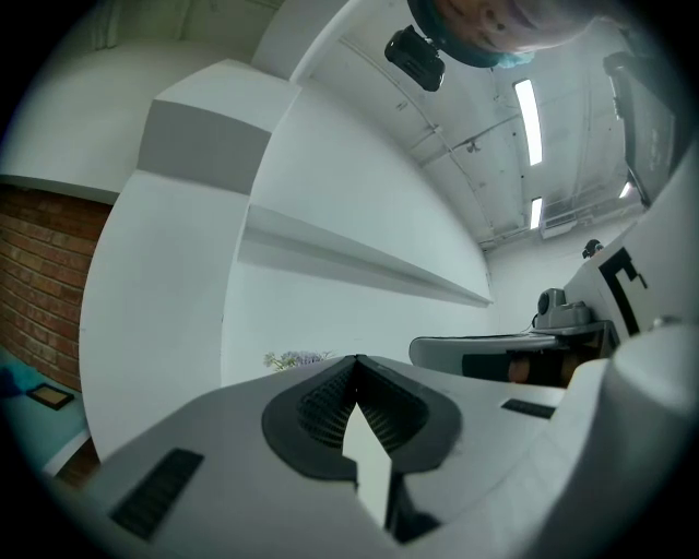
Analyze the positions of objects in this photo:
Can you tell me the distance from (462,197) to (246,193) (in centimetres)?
310.0

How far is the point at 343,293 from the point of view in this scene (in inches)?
31.48

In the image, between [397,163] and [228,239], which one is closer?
[228,239]

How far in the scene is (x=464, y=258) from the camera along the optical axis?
2008 mm

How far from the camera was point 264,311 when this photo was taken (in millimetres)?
552

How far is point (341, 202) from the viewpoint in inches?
28.33

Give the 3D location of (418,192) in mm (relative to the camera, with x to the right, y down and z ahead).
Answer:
(669, -832, 1458)

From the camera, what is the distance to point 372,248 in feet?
2.58

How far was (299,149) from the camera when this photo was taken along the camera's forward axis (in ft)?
2.08

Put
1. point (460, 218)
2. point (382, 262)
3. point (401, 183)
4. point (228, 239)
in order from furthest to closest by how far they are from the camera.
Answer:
1. point (460, 218)
2. point (401, 183)
3. point (382, 262)
4. point (228, 239)

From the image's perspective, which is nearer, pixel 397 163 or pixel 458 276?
pixel 397 163

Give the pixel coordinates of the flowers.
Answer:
(293, 359)

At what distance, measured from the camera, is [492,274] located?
3.70 m

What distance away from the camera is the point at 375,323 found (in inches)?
34.73

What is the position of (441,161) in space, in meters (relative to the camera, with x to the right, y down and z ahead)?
(1.186, -1.517, 1.732)

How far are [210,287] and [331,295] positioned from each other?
19.57 inches

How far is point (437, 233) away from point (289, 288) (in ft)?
4.76

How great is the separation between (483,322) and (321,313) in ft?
11.10
